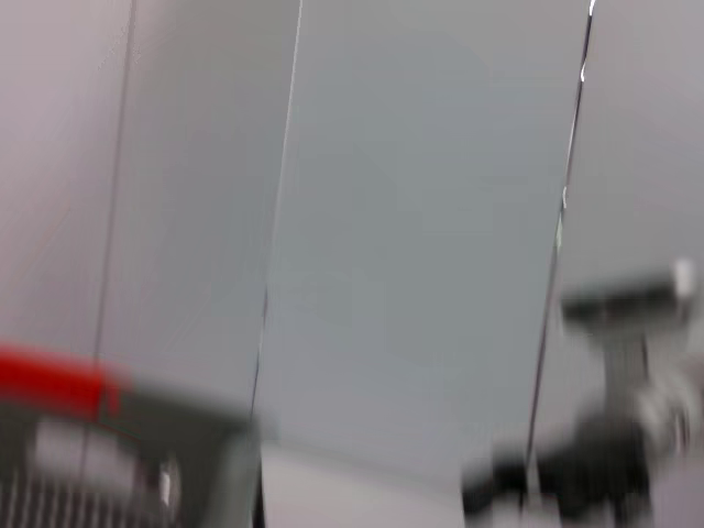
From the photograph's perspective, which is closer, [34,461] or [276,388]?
[34,461]

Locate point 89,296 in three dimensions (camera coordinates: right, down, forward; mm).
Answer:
(-226, 25, 595)

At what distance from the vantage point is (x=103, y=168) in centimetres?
59.0

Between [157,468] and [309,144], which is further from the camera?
[309,144]

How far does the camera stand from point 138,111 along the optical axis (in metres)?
0.625

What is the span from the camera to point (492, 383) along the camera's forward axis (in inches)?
34.66

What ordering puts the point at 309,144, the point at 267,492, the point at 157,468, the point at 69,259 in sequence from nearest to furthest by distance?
the point at 157,468
the point at 69,259
the point at 267,492
the point at 309,144

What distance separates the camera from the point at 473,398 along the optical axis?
888 millimetres

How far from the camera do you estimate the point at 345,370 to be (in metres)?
0.945

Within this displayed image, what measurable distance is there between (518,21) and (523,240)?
285 millimetres

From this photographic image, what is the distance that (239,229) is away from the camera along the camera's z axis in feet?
2.817

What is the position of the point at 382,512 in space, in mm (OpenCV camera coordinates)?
(45, 300, 826)

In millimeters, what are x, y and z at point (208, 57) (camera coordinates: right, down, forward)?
(-148, -228, 730)

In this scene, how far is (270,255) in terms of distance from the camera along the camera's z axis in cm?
97.0

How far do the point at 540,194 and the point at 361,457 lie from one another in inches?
16.97

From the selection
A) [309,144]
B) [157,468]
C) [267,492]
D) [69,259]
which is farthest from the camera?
[309,144]

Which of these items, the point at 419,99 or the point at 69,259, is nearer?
the point at 69,259

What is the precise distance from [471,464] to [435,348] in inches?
6.22

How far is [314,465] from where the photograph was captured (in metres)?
0.953

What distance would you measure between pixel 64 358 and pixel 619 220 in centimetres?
64.9

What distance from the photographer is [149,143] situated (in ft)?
2.119

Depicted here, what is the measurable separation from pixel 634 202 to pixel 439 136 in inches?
10.22

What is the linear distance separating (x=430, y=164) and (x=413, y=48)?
6.32 inches
